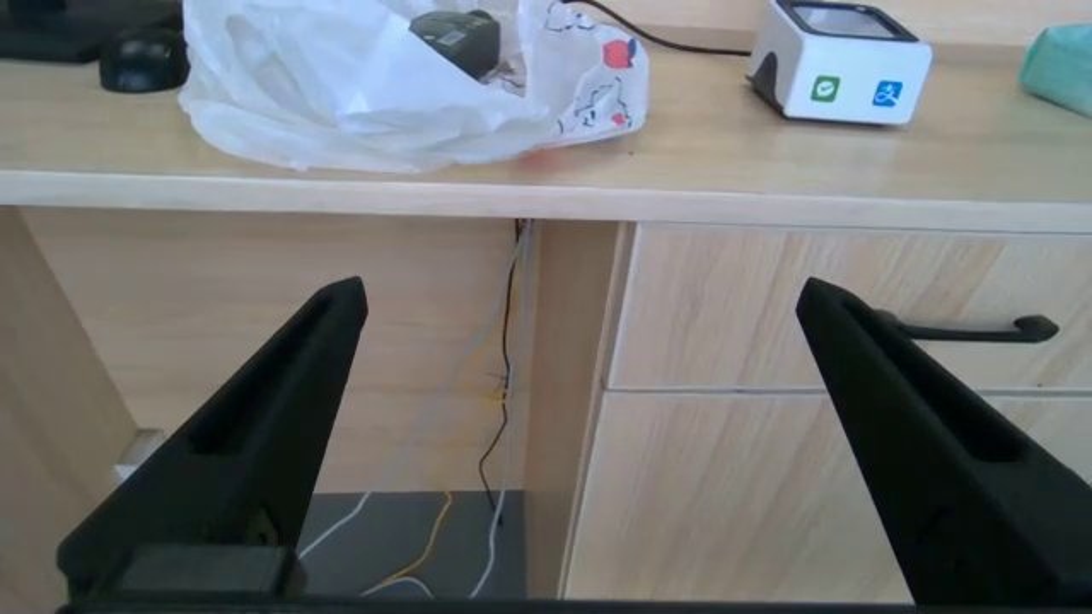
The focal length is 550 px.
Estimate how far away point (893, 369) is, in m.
0.100
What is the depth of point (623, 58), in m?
0.362
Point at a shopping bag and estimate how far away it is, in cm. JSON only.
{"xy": [376, 86], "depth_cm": 22.6}
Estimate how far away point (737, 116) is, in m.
0.397
